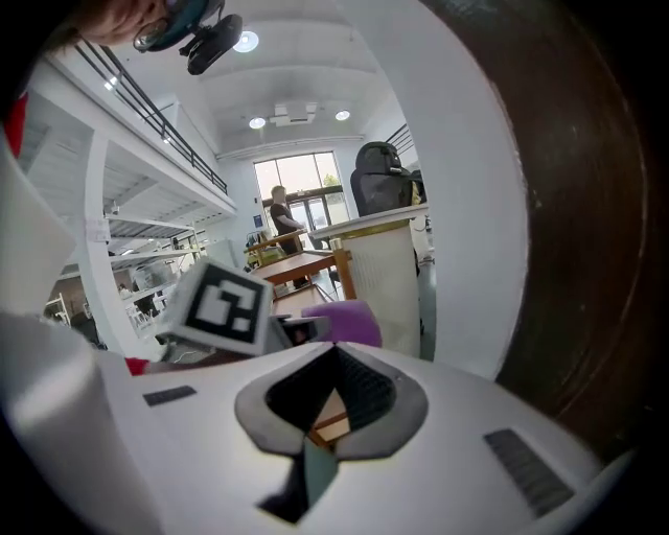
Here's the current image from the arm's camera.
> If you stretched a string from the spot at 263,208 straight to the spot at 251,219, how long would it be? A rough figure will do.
About 58 centimeters.
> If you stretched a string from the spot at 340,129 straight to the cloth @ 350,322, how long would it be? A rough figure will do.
About 683 centimeters.
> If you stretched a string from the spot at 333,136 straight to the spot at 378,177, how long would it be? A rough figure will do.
About 590 centimeters.
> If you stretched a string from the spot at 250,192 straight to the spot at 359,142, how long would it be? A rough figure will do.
About 459 centimeters.
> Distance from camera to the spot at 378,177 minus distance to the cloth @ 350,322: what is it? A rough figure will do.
I'd say 44 centimeters.
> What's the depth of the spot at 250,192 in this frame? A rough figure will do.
Roughly 468 centimeters.
